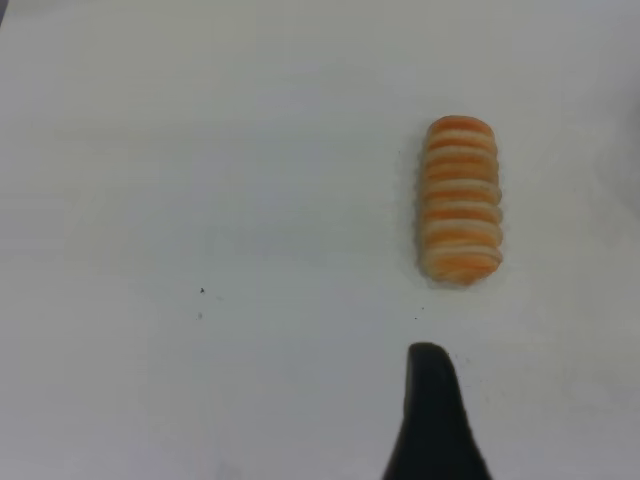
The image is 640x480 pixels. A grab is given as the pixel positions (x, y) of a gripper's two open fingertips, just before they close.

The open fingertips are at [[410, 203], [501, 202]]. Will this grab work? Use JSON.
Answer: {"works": true}

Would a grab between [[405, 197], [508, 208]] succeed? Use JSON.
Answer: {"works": true}

